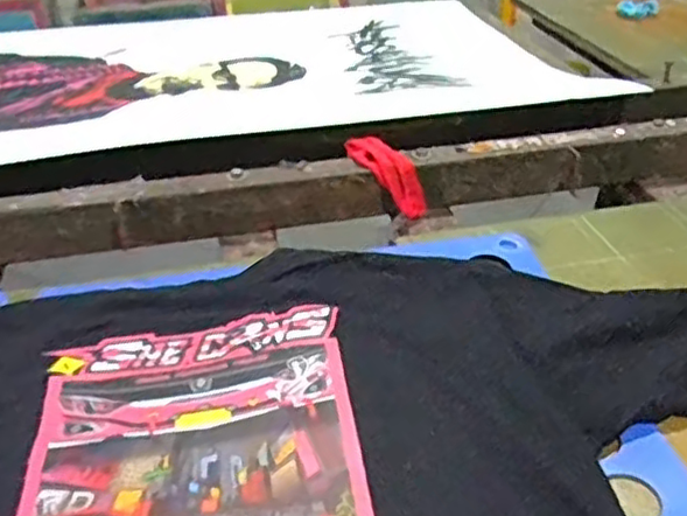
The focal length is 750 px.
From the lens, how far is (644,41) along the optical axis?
1412mm

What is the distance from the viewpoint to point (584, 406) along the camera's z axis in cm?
50.2

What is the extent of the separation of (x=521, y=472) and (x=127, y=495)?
24.4cm

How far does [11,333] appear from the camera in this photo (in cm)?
61.9

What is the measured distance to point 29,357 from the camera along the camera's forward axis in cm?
59.4

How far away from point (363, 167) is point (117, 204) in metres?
0.25

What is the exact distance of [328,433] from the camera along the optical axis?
0.51 metres

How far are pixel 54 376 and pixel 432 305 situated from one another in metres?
0.29

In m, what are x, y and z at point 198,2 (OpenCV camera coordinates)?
(-0.512, -0.904, 2.690)

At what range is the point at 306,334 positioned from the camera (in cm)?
59.5

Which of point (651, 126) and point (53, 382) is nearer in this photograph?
point (53, 382)

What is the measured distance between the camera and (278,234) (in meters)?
0.82

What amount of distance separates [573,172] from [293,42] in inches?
25.27

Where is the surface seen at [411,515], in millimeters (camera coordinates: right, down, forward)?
(41, 155, 450)

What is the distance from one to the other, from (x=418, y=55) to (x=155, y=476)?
3.095ft

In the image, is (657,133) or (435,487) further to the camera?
(657,133)

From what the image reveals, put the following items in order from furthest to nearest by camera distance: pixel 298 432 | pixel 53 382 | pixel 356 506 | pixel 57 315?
pixel 57 315 → pixel 53 382 → pixel 298 432 → pixel 356 506

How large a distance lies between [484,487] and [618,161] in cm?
49.9

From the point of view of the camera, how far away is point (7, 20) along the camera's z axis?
8.607 feet

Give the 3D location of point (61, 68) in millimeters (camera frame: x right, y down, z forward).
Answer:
(-448, -301, 1215)

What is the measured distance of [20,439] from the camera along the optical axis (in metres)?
0.52

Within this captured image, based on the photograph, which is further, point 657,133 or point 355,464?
point 657,133

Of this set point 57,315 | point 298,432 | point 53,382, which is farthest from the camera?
point 57,315
